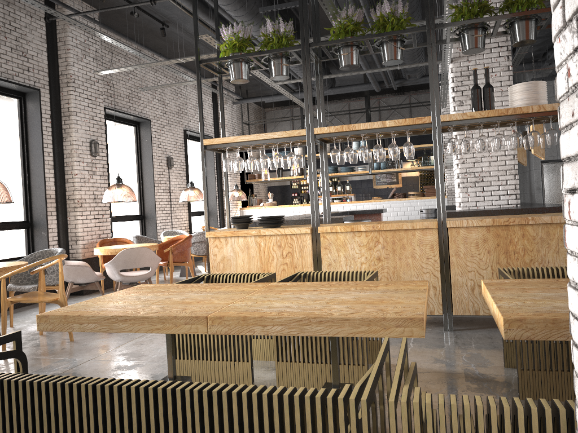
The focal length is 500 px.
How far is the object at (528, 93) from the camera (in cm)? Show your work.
Opposite edges: (508, 93), (546, 91)
Actual span: about 36.4 cm
Span in pixels = sqrt((546 - 508)^2 + (93 - 91)^2) = 38 px
Distance from the camera = focal length * actual span / span in pixels = 500 * 36.4 / 38 = 478.9 cm
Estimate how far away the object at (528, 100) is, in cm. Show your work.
Opposite edges: (508, 99), (547, 99)
Actual span: about 37.1 cm
Span in pixels = 547 - 508 = 39 px
Distance from the camera = focal length * actual span / span in pixels = 500 * 37.1 / 39 = 475.6 cm
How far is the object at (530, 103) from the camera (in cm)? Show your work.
Opposite edges: (508, 103), (547, 103)
Actual span: about 37.3 cm
Span in pixels = 547 - 508 = 39 px
Distance from the camera = focal length * actual span / span in pixels = 500 * 37.3 / 39 = 478.2 cm
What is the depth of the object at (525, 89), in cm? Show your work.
Opposite edges: (507, 89), (546, 86)
Actual span: about 37.0 cm
Span in pixels = sqrt((546 - 507)^2 + (89 - 86)^2) = 39 px
Distance from the camera = focal length * actual span / span in pixels = 500 * 37.0 / 39 = 474.4 cm
